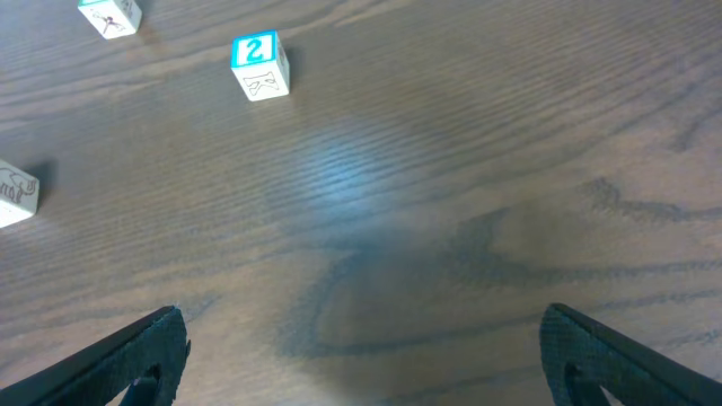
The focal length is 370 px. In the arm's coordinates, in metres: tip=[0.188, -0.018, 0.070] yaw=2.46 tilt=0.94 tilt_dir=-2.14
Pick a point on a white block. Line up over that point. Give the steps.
White block: at (114, 16)
Spot straight below the gripper: (385, 364)
Error right in the picture ≈ -0.211 m
Error up in the picture ≈ 0.257 m
Picture right, in the arm's axes = (cos(yaw), sin(yaw)) = (cos(2.46), sin(2.46)) = (-0.777, 0.630)
Picture up, in the arm's axes = (-sin(yaw), cos(yaw)) = (-0.630, -0.777)
Move = error right · picture right + error up · picture up = -0.211 · (-0.777, 0.630) + 0.257 · (-0.630, -0.777) = (0.002, -0.333) m
Target = tip + move = (0.188, -0.018) + (0.002, -0.333) = (0.190, -0.351) m
Length of the move = √(0.002² + (-0.333)²) = 0.333 m
Already lined up (within 0.02 m)? 0.333 ≥ 0.02, so no
